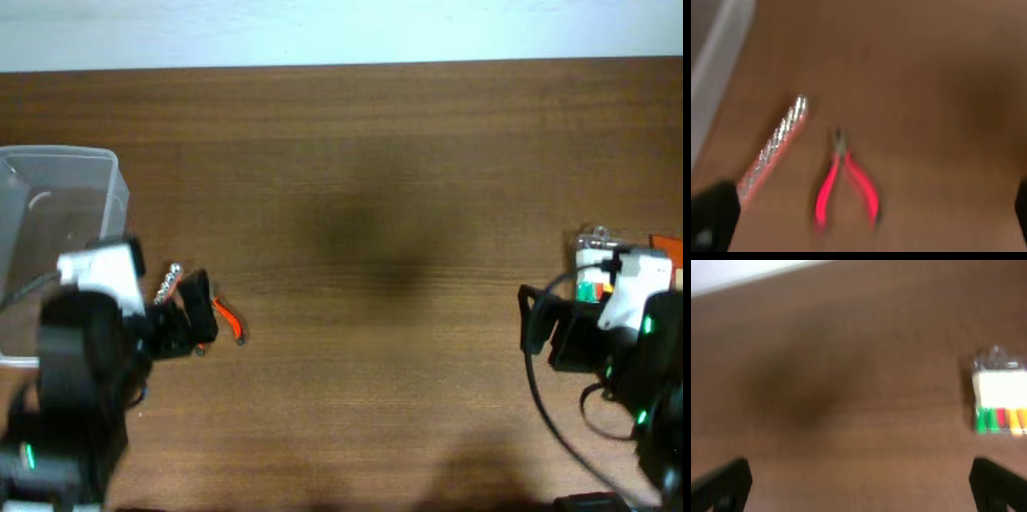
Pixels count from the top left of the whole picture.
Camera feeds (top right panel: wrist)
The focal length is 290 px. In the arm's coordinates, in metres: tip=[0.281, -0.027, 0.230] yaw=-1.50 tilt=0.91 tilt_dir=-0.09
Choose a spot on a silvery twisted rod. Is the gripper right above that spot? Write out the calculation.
Silvery twisted rod: at (775, 143)
Where the gripper would land: (832, 216)
Offset right in the picture ~ -0.068 m
Offset up in the picture ~ 0.073 m
Picture right, in the arm's axes = (cos(yaw), sin(yaw)) = (cos(-1.50), sin(-1.50)) = (0.071, -0.997)
Picture up, in the arm's axes = (-sin(yaw), cos(yaw)) = (0.997, 0.071)
Move = offset right * picture right + offset up * picture up = -0.068 * (0.071, -0.997) + 0.073 * (0.997, 0.071) = (0.068, 0.073) m
New position = tip + move = (0.281, -0.027) + (0.068, 0.073) = (0.349, 0.046) m
Distance to move = sqrt(0.068**2 + 0.073**2) = 0.100 m
Lined up (within 0.02 m)? 0.100 >= 0.02, so no
